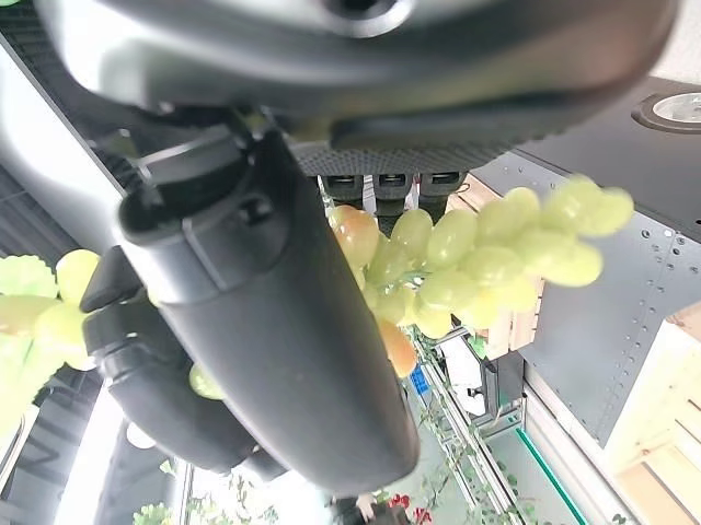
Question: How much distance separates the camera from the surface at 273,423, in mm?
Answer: 68

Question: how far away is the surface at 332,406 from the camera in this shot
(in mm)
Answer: 68

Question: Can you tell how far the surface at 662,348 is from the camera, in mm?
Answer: 362

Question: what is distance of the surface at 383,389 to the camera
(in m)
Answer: 0.076

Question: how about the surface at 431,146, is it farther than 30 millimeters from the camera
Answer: Yes.

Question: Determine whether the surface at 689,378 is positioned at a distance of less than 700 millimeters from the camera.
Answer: Yes.

